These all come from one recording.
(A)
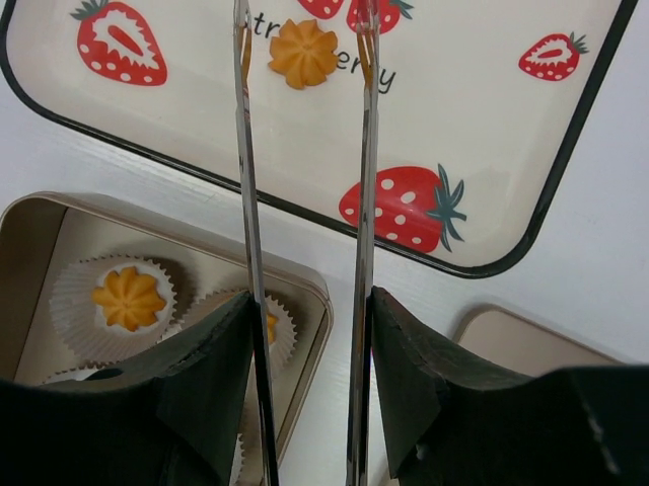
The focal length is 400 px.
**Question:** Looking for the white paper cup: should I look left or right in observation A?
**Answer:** left

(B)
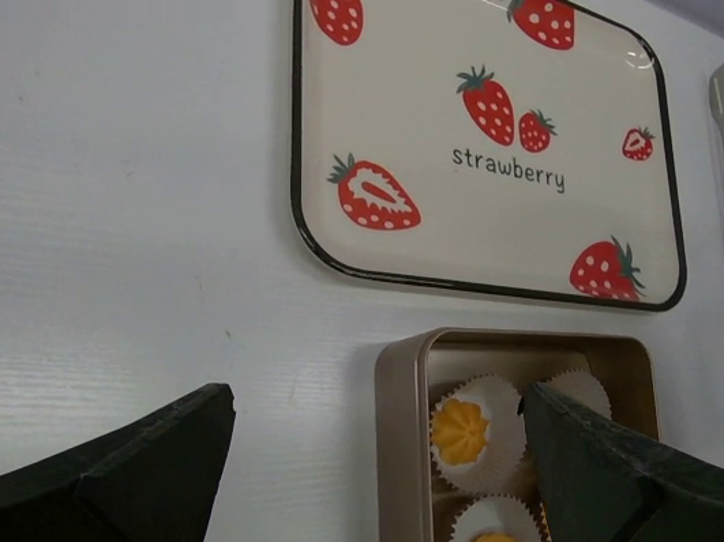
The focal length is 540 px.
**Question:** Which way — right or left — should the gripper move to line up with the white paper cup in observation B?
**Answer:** right

